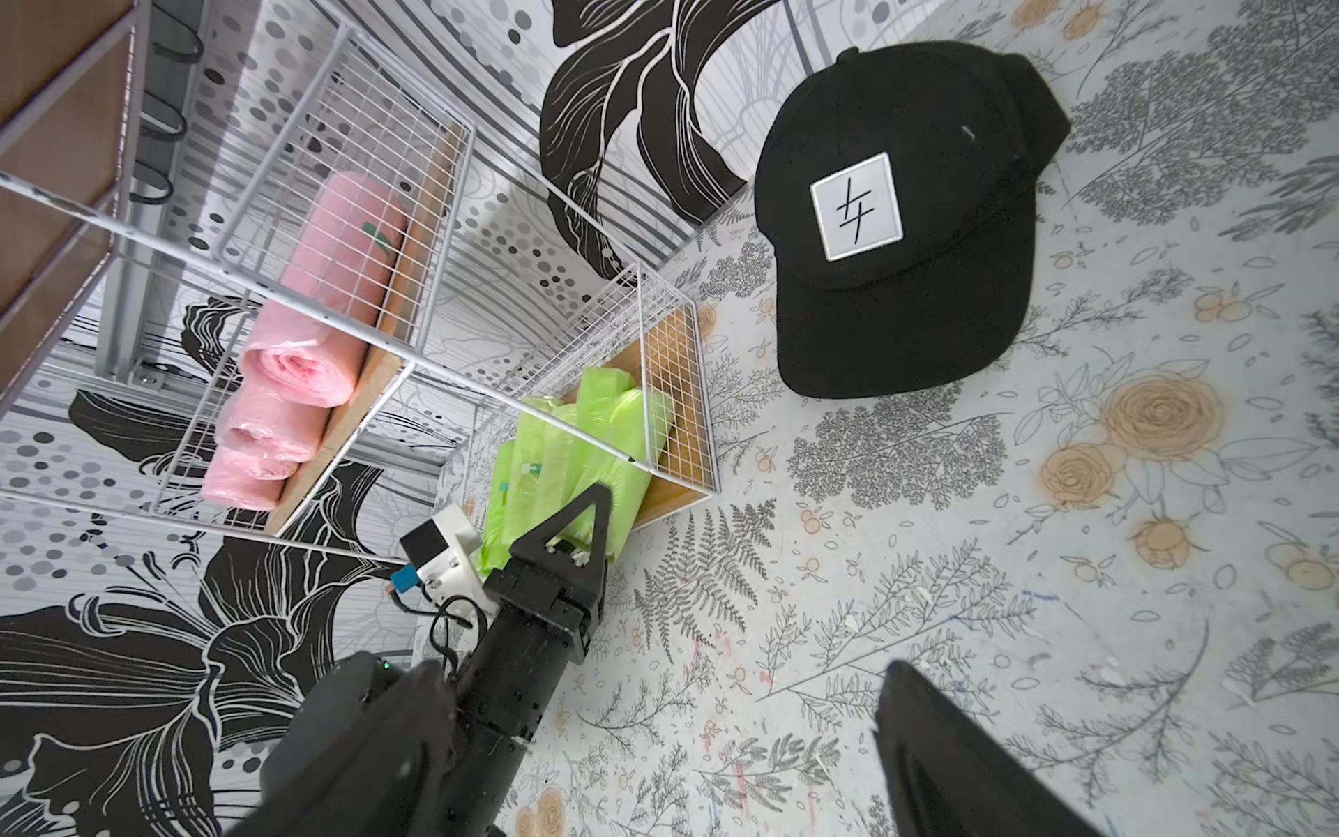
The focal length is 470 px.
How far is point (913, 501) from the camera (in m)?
0.283
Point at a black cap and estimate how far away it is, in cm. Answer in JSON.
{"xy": [913, 141], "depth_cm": 27.4}
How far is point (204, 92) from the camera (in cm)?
40.3
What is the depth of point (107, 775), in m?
0.495
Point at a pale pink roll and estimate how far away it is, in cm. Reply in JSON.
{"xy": [272, 428], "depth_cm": 27.3}
